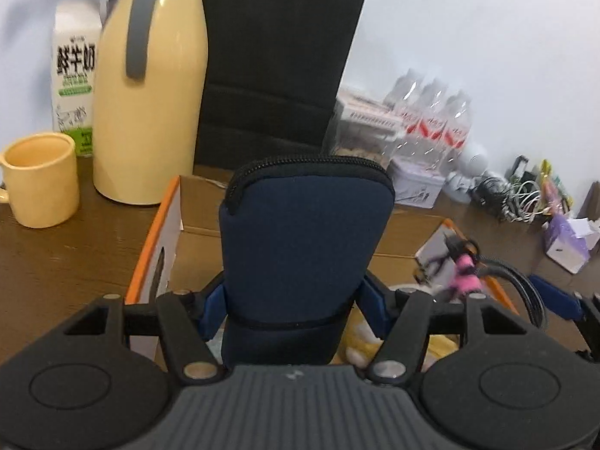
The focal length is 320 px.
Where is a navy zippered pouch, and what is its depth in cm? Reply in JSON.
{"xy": [302, 246], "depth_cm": 11.1}
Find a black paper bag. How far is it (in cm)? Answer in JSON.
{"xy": [276, 69], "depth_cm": 43.7}
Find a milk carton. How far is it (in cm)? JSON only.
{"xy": [73, 72], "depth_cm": 33.7}
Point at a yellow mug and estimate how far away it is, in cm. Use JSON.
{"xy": [40, 180], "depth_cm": 24.9}
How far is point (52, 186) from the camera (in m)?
0.26
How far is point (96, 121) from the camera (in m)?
0.31
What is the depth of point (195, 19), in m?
0.30
